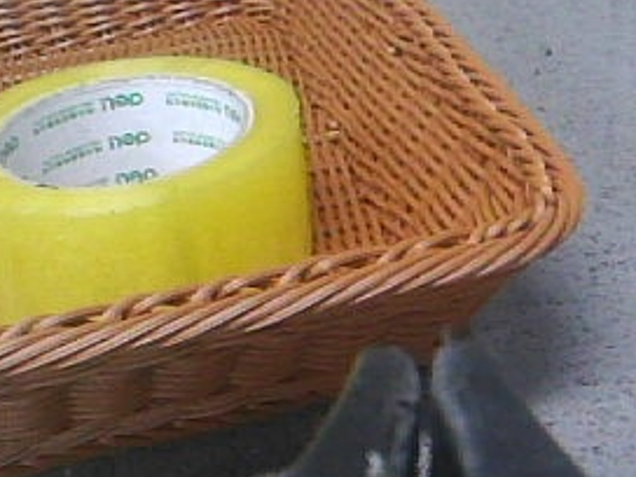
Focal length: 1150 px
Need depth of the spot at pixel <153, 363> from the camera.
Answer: 11 inches
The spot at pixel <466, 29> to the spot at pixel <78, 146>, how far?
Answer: 10 inches
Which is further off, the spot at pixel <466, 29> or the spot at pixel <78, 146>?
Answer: The spot at pixel <466, 29>
